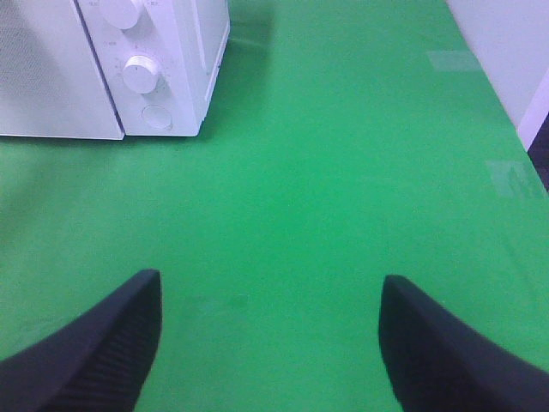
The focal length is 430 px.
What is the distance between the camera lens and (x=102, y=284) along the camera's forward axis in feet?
1.35

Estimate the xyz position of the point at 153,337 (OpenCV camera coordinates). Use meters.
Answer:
(-0.031, 0.037, 0.109)

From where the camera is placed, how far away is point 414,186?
480 millimetres

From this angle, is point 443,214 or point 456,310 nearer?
point 456,310

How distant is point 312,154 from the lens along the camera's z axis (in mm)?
522

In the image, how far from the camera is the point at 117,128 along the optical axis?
0.53 meters

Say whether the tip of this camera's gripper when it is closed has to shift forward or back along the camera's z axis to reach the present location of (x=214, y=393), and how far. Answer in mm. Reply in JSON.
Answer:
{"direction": "forward", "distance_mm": 221}

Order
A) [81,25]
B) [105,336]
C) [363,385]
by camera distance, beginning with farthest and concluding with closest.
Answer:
1. [81,25]
2. [363,385]
3. [105,336]

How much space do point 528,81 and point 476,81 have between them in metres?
0.07

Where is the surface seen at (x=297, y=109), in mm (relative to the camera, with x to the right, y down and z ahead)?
(30, -110, 584)

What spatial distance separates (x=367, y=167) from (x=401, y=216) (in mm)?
78

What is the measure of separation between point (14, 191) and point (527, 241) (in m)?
0.56

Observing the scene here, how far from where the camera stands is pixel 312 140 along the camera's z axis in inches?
21.22

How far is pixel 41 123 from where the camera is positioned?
52.3cm

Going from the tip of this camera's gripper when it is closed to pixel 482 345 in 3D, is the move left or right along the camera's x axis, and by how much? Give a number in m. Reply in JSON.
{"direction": "right", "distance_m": 0.043}

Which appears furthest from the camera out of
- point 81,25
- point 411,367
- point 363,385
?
point 81,25

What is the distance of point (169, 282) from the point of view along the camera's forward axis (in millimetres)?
410

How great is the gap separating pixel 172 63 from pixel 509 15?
0.46 metres

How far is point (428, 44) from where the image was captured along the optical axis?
2.236 ft

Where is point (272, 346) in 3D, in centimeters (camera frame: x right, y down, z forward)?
(-0.2, 13.1, 36.4)

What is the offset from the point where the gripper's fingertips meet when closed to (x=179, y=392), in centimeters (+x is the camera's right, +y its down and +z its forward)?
(-7.6, 12.9, 22.3)

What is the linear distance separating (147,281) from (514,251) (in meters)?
0.41

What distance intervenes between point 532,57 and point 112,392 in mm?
609

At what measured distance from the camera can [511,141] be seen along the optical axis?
20.61 inches

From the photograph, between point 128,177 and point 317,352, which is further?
point 128,177

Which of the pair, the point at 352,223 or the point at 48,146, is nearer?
the point at 352,223

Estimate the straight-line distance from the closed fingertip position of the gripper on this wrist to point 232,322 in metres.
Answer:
0.28
